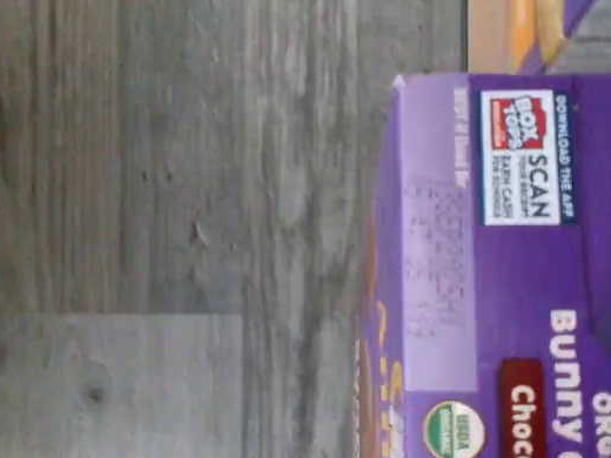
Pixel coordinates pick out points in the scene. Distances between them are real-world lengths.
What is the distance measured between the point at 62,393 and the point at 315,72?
26.4 cm

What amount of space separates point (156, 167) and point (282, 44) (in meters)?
0.115

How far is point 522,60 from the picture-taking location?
328 millimetres

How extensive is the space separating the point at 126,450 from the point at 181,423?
3.9 centimetres

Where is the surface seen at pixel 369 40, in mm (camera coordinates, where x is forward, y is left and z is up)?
(462, -42, 121)

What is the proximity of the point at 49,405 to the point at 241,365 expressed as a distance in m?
0.127

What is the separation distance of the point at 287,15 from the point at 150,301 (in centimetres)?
20.5

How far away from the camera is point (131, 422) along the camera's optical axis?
0.454 metres

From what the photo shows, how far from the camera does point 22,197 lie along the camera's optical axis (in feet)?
1.568

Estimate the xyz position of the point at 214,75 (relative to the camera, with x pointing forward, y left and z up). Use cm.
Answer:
(47.1, 5.9, 10.0)

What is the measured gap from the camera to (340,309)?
44.7 cm

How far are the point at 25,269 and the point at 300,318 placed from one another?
18.3 centimetres

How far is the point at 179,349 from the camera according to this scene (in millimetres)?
455

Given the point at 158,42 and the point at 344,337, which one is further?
the point at 158,42

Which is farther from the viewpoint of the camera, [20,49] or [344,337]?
[20,49]

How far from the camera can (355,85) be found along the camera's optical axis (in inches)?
18.13

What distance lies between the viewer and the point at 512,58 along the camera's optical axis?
353 millimetres

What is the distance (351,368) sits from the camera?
44.2 centimetres

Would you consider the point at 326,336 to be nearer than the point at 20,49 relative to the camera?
Yes

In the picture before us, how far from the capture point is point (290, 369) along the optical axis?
446mm

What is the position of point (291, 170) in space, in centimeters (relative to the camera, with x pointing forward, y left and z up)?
(45.9, 0.9, 3.8)
